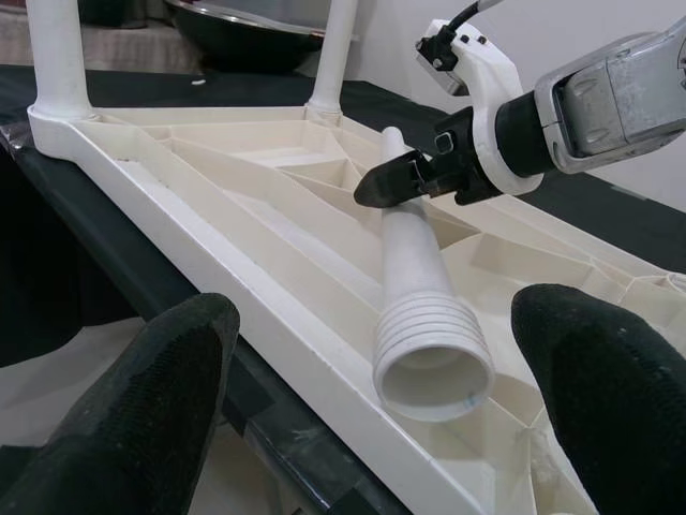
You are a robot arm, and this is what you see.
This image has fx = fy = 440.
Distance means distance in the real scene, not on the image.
The spot at pixel (x=224, y=61) and the spot at pixel (x=384, y=88) sit about 355 millimeters from each other.
In camera coordinates, the spot at pixel (x=660, y=452) has a depth of 60 millimeters.
The spot at pixel (x=384, y=88) appears at a camera distance of 995 millimeters.
The direct distance between the spot at pixel (x=517, y=244) and the spot at pixel (x=191, y=300) works out to 292 millimeters.
In the comparison between the spot at pixel (x=517, y=244) and the spot at pixel (x=191, y=300), the closer to the camera is the spot at pixel (x=191, y=300).
